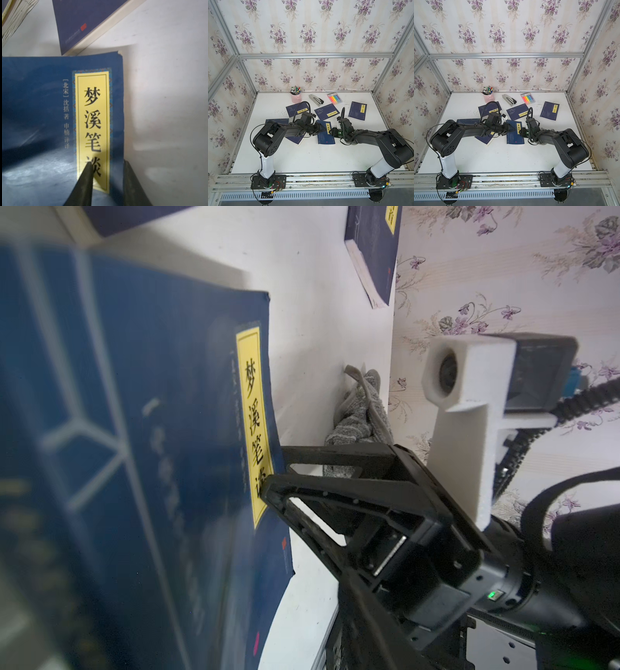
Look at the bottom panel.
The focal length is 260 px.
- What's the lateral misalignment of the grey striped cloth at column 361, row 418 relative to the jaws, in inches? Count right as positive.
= 3
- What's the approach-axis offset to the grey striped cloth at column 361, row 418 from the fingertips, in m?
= 0.18
